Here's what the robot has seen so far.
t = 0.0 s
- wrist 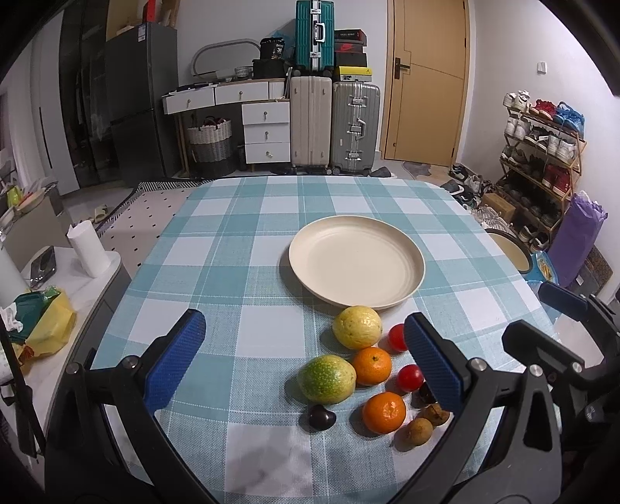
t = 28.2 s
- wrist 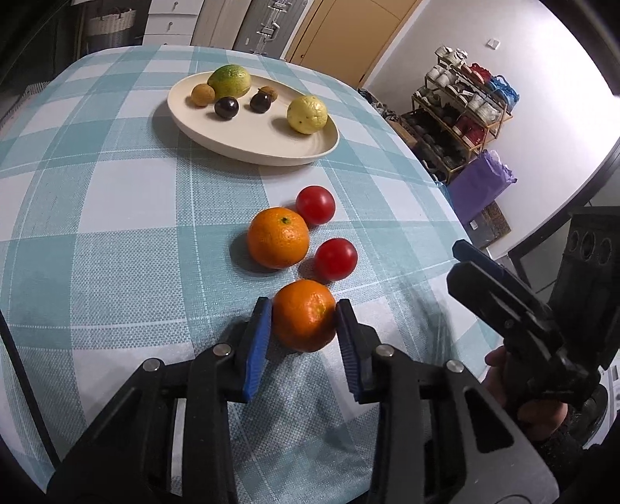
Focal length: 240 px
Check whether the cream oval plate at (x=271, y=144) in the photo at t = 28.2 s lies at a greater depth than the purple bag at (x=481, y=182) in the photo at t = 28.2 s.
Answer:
No.
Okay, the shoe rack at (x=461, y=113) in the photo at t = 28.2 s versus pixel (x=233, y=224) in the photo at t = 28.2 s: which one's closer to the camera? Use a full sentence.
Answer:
Pixel (x=233, y=224) in the photo at t = 28.2 s is nearer the lens.
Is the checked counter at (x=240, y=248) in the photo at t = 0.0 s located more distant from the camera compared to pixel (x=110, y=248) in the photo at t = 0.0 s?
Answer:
No.
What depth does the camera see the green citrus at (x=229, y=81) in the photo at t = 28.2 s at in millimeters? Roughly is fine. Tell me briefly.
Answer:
Estimated at 238 mm.
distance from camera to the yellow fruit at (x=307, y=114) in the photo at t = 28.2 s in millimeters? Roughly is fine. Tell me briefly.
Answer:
The depth is 262 mm.
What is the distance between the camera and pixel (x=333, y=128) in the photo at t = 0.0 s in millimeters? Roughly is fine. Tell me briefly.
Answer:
About 1717 mm.
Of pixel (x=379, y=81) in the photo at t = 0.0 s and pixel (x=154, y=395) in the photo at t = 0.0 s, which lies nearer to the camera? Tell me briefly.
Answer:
pixel (x=154, y=395) in the photo at t = 0.0 s
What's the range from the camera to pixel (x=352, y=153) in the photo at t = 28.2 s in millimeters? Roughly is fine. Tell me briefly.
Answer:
Around 337 mm.
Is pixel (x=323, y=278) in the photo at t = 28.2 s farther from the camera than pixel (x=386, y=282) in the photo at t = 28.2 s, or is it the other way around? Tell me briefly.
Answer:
Pixel (x=386, y=282) in the photo at t = 28.2 s is deeper.
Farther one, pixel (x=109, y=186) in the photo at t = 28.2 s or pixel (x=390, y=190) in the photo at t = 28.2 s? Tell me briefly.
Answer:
That's pixel (x=390, y=190) in the photo at t = 28.2 s.
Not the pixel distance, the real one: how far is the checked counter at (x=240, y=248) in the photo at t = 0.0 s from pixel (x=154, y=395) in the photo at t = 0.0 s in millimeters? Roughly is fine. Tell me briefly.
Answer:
The distance is about 368 mm.
